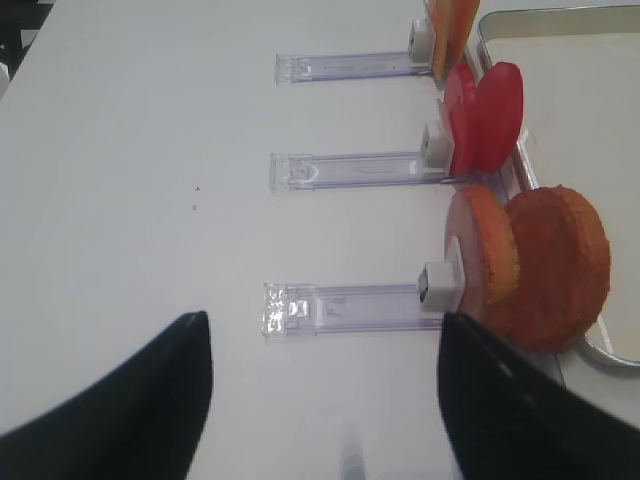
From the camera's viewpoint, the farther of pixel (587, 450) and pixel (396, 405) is pixel (396, 405).
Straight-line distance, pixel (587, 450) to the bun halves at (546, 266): 0.23 m.
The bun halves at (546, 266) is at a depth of 0.28 m.
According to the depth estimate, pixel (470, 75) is 0.36 m from the camera.
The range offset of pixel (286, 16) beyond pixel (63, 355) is 0.22 m.
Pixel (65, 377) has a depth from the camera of 0.33 m.
